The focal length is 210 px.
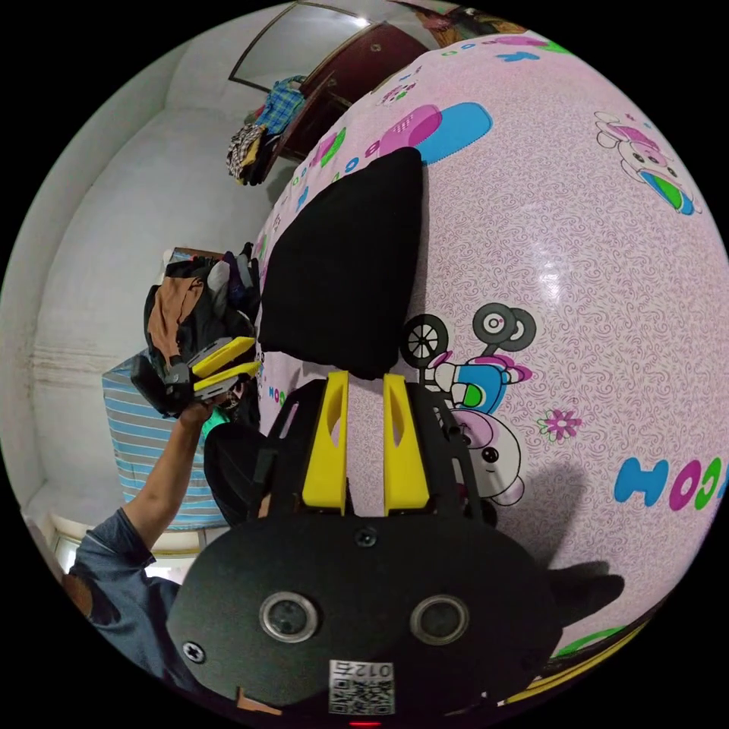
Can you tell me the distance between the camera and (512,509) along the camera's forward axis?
13.5 cm

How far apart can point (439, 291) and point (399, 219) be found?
3.76 inches

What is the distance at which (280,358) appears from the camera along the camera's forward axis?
57.9cm

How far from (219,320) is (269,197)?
2534 mm

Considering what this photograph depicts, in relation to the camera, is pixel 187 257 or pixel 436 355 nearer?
pixel 436 355

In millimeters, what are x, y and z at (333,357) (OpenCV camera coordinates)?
(-32, -16, 236)

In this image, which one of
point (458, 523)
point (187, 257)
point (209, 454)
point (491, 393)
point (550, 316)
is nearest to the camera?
point (458, 523)

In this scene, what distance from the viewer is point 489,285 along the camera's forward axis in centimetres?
16.4

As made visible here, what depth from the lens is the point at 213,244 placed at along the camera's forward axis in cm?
184.0

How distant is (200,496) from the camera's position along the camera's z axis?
50.35 inches

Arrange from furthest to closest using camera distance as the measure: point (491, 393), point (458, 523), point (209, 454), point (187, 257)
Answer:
point (187, 257)
point (209, 454)
point (491, 393)
point (458, 523)

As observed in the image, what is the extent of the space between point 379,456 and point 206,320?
86.3 cm

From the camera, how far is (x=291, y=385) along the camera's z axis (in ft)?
1.670

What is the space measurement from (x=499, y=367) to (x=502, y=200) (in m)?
0.166

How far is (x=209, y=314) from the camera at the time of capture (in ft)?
2.428

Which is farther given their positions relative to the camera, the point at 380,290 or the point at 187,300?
the point at 187,300

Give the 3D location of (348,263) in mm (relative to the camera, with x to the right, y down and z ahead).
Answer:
(-16, -121, 221)

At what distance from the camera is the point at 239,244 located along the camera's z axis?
80.06 inches

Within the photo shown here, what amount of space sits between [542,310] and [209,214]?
10.139ft

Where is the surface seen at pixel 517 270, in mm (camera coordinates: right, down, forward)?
(132, -86, 142)

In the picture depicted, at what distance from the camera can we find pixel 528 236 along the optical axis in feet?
0.424

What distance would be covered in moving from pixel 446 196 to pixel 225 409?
1288 mm
